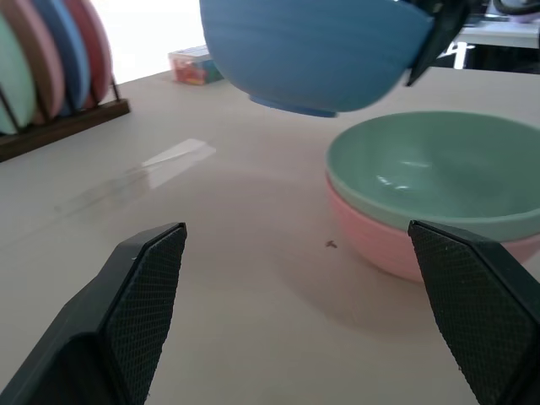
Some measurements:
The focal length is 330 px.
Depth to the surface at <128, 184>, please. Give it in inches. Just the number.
13.7

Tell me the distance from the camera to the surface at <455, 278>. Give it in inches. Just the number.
3.1

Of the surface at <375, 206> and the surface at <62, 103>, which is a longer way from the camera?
surface at <62, 103>

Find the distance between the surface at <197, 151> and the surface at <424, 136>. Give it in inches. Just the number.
10.0

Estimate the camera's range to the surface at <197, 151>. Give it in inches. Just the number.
15.9

